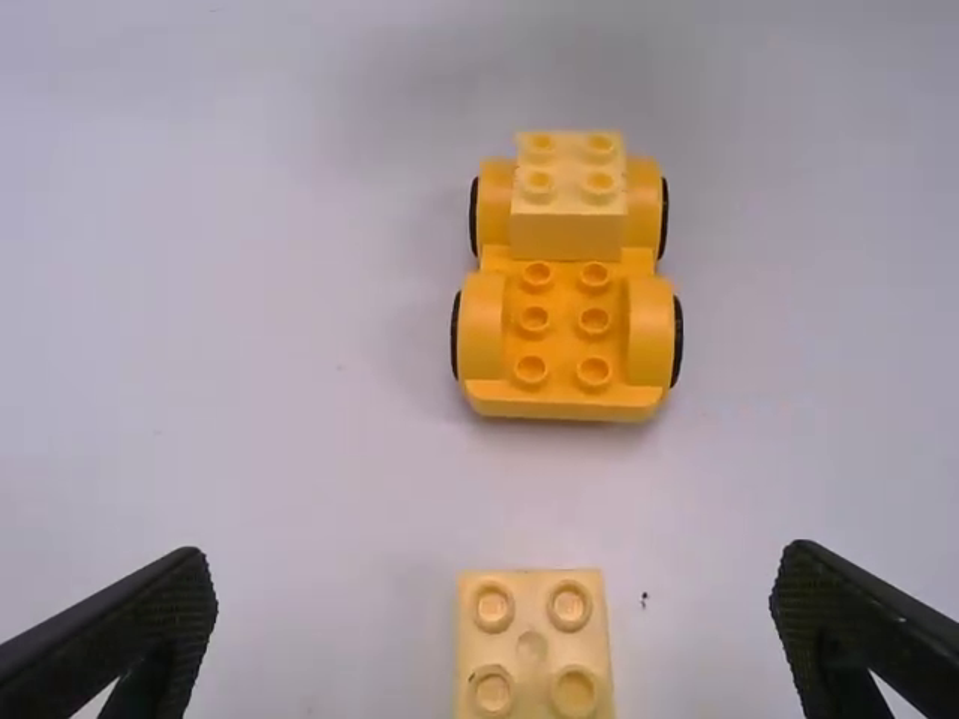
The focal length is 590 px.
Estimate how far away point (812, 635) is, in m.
0.084
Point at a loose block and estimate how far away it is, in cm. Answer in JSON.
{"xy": [534, 643], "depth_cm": 11.9}
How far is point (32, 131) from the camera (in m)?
0.266
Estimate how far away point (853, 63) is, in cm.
24.8
